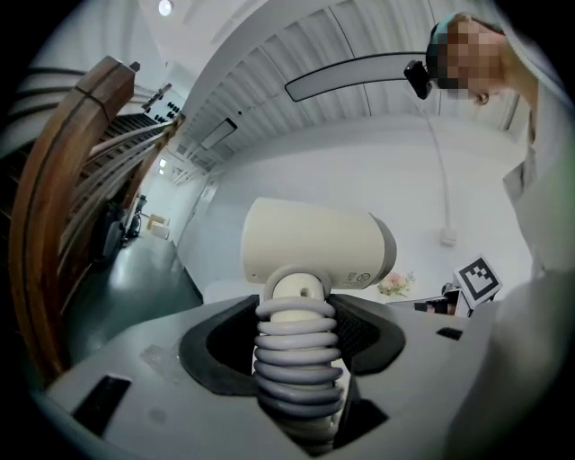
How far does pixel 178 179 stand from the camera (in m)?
3.553

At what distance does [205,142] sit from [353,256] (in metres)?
2.841

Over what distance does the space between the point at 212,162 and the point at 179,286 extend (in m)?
2.791

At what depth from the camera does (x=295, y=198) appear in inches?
45.93

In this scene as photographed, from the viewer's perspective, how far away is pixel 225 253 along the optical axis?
1433mm

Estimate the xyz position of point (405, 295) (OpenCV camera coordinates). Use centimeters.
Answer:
(49.8, 28.2, 44.5)

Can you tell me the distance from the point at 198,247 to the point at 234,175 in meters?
1.298

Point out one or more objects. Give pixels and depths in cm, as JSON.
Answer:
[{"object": "barrel", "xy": [314, 243], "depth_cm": 9.7}]

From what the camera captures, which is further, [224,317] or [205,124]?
[205,124]

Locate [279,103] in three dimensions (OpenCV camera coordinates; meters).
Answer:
(-0.117, -1.508, 1.278)

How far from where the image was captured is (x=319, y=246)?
0.318 ft

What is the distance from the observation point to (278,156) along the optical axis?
61.44 inches

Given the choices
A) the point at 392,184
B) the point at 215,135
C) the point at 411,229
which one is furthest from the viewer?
the point at 215,135

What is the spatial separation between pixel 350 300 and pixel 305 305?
1.45 inches

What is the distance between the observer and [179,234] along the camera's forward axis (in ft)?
8.924

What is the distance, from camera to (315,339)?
0.071 metres

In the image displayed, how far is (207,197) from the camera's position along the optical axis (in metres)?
2.434

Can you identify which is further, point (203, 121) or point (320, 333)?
point (203, 121)
